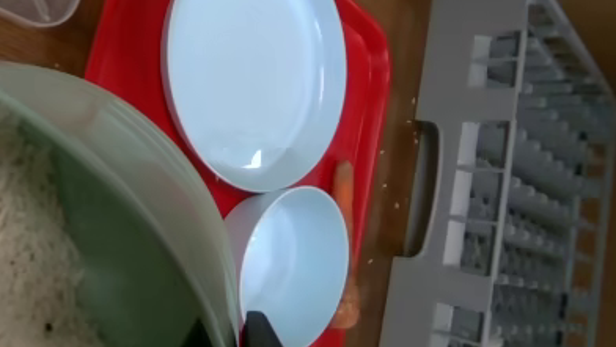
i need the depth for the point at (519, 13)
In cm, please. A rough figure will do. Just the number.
54

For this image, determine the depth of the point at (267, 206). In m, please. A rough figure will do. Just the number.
0.35

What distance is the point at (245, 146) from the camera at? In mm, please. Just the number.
376

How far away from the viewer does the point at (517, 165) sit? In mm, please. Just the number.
589

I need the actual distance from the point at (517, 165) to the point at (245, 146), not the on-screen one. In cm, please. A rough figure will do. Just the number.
35

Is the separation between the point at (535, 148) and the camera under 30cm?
no

